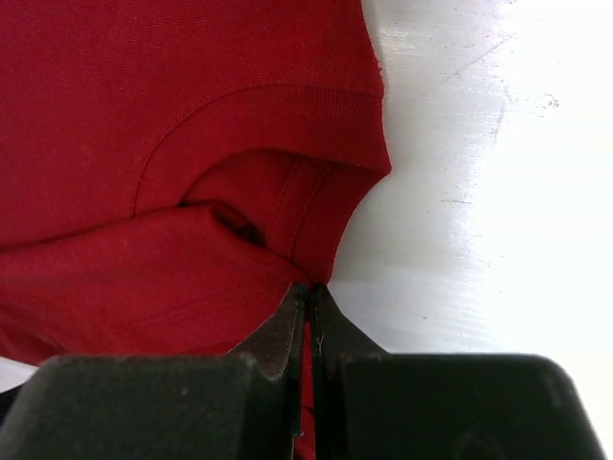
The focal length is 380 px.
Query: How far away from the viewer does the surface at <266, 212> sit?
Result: about 13.8 cm
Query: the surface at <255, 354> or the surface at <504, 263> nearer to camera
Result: the surface at <255, 354>
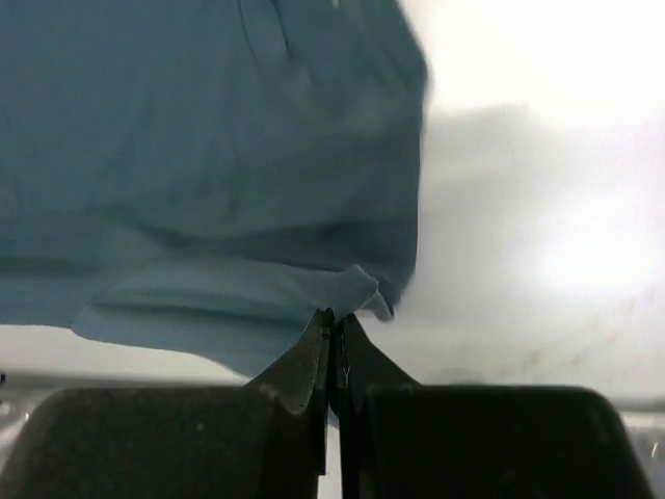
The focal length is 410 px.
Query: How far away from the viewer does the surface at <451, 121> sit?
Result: about 25.1 cm
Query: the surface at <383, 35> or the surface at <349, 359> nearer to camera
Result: the surface at <349, 359>
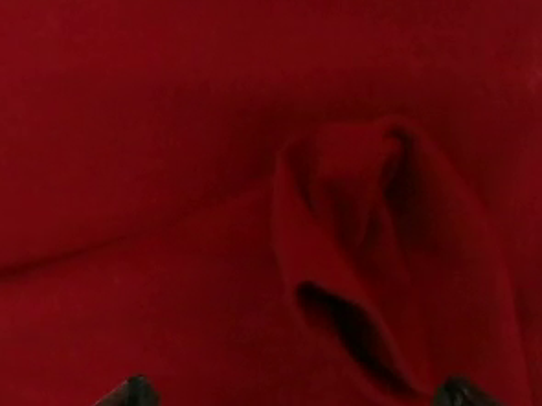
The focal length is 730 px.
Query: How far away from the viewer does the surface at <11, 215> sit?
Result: about 21.3 cm
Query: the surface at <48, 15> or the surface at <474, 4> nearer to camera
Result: the surface at <474, 4>
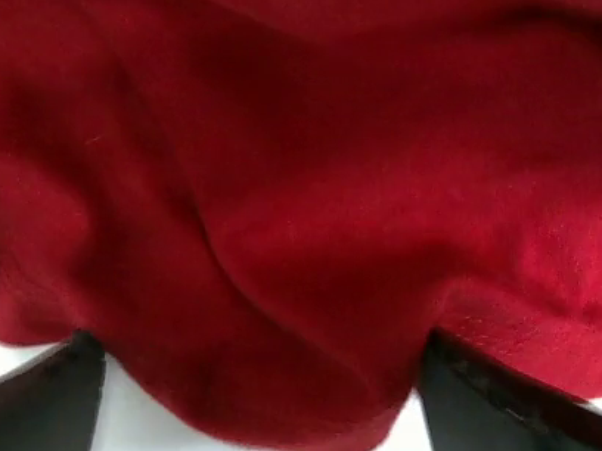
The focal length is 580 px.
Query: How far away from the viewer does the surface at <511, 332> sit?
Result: about 14.1 cm
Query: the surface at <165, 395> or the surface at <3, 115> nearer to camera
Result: the surface at <3, 115>
